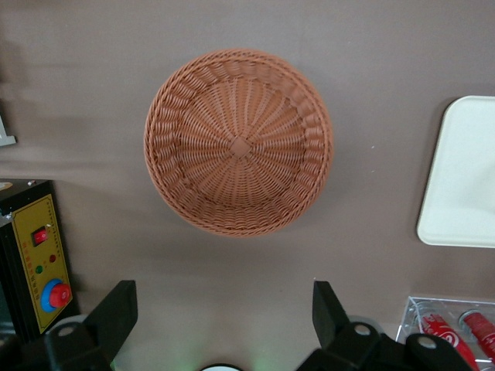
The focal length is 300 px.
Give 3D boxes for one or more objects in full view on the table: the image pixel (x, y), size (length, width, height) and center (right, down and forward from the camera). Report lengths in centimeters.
round wicker basket: [237, 142], [28.1, 27.9, 5.8], [-1.4, -6.3, 48.9] cm

